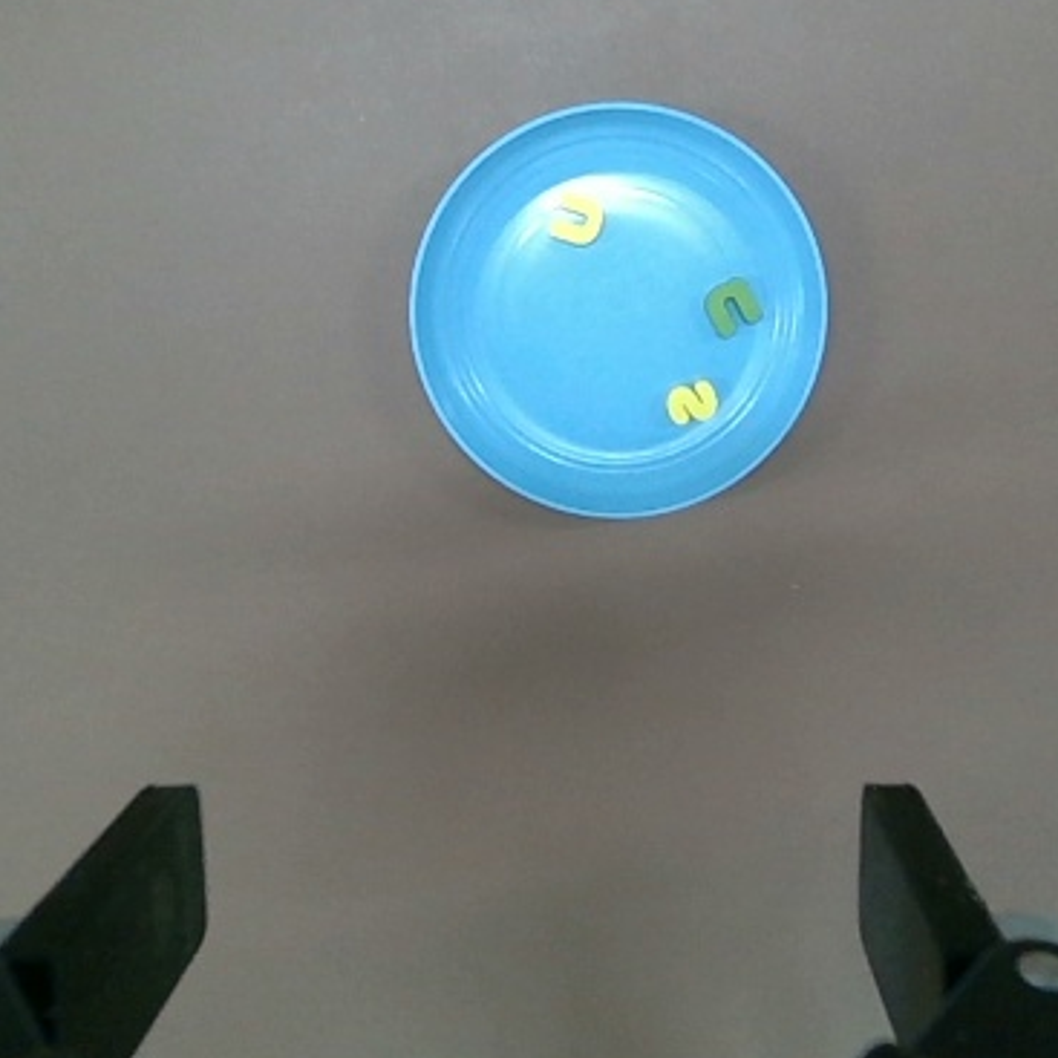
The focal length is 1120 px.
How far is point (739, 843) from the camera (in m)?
0.598
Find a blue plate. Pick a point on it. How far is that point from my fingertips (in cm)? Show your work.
Where the fingertips would meet: at (535, 809), depth ≈ 16.4 cm
Blue plate: at (618, 281), depth ≈ 54.8 cm
Ahead = object depth - fingertip depth = 54.8 - 16.4 = 38.4 cm
Right of the fingertips ≈ 1.7 cm
Down from the fingertips ≈ -11.4 cm
Total distance = sqrt(ahead^2 + right^2 + down^2) = sqrt(38.4^2 + 1.7^2 + (-11.4)^2) = 40.1 cm
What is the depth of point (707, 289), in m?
0.549
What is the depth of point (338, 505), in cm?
56.6
